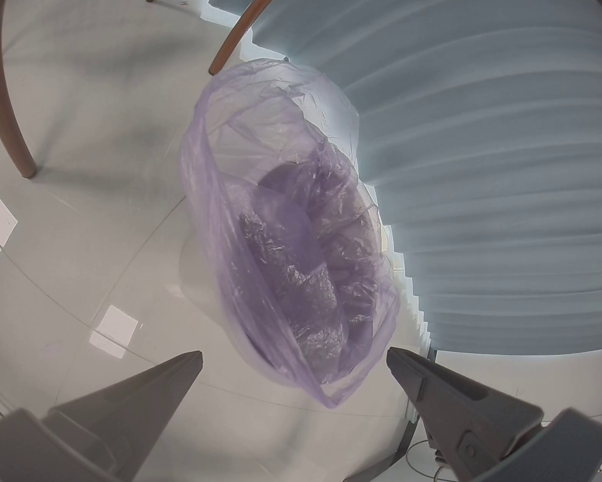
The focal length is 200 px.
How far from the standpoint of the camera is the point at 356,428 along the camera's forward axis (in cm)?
63.5

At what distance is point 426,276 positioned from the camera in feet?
3.13

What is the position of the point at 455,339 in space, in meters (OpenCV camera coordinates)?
(1.269, 0.771, 1.266)

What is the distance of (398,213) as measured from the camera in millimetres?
756

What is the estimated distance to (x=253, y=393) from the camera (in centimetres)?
34.9

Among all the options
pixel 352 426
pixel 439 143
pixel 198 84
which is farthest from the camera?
pixel 352 426

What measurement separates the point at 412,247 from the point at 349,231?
2.404ft

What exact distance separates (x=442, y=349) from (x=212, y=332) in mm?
2116

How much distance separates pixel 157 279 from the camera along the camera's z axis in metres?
0.27

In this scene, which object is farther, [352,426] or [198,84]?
[352,426]

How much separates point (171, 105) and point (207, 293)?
370 mm

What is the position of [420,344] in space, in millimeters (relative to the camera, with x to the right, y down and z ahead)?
(979, 823, 1348)

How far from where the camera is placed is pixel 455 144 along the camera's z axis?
47.4 centimetres

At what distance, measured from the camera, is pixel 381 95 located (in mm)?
454

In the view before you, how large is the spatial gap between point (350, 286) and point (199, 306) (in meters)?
0.26

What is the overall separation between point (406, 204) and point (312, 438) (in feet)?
2.92

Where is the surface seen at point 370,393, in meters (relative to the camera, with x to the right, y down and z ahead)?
(0.325, 0.680, 0.725)

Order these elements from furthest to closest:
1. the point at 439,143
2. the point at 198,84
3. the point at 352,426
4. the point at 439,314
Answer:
the point at 439,314 → the point at 352,426 → the point at 439,143 → the point at 198,84

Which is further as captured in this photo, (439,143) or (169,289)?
(439,143)

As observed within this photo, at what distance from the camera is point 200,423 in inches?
10.10

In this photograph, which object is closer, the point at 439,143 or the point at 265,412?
the point at 265,412

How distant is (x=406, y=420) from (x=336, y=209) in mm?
2063

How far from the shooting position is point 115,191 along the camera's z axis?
23.3 centimetres
